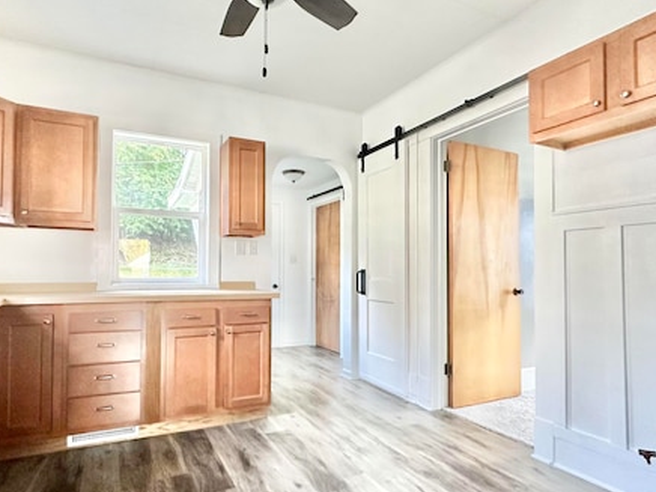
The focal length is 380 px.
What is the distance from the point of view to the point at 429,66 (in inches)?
130

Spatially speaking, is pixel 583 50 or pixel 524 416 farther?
pixel 524 416

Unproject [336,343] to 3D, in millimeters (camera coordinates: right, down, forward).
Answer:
(88, 1411, 5414)

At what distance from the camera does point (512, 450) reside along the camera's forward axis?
2502mm

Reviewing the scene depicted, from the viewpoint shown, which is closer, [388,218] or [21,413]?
[21,413]

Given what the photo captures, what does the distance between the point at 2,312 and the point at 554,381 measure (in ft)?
11.0

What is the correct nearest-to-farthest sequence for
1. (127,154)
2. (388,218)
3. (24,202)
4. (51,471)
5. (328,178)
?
(51,471), (24,202), (127,154), (388,218), (328,178)

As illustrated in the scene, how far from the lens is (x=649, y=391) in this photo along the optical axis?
6.58 feet

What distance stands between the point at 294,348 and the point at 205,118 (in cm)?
350

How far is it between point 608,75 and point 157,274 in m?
3.21

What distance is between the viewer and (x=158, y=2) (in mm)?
2369

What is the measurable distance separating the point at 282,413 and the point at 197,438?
0.71 metres

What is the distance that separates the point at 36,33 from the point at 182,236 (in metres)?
1.77

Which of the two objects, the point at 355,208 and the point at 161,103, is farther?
the point at 355,208

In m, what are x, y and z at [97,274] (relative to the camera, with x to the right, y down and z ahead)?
(-1.83, 0.23, 2.86)

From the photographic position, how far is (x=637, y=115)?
76.6 inches

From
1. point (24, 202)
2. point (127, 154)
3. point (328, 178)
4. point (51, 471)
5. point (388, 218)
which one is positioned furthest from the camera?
point (328, 178)

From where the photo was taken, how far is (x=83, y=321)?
7.68ft

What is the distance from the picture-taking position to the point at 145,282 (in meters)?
3.08

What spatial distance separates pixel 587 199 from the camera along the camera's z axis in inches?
89.9

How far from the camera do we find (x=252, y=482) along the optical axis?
1.98 metres

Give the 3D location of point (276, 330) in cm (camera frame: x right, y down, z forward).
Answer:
(-81, 128, 563)

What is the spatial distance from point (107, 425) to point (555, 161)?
129 inches
